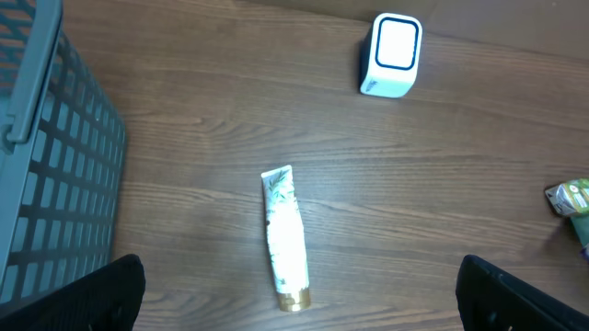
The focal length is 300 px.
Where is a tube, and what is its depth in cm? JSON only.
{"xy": [285, 233], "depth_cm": 44.4}
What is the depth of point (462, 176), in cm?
55.8
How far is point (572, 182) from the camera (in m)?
0.535
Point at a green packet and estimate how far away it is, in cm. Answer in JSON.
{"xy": [567, 196], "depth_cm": 52.6}
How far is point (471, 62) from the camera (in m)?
0.619
